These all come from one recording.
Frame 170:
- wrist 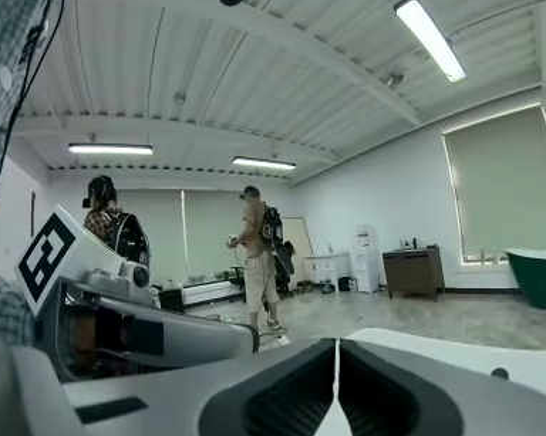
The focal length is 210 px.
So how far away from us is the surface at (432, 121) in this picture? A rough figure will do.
2.5 m or so.
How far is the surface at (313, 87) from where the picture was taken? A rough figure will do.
The surface at (313, 87) sits about 2.3 m away.
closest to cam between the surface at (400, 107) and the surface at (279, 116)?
The surface at (400, 107) is the nearer one.
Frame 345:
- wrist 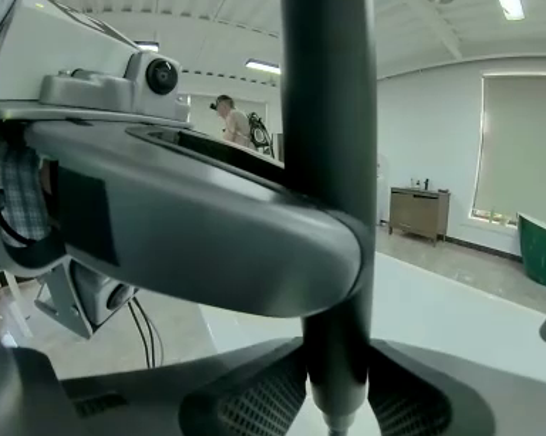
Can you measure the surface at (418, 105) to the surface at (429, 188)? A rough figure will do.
That's roughly 1.4 m.
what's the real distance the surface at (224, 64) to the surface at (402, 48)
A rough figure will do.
About 3.0 m apart.
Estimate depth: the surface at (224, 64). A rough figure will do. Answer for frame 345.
That's 3.6 m.
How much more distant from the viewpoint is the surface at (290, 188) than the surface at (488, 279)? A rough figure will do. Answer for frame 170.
Around 3.7 m deeper.
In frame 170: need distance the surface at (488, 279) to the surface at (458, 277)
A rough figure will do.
~0.5 m
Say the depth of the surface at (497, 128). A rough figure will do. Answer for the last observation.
Close to 1.7 m.
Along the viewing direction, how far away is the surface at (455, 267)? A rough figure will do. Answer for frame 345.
About 1.7 m.
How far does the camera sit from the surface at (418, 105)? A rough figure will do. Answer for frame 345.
Its depth is about 2.6 m.
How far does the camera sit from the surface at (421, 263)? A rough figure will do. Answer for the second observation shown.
The depth is 2.0 m.
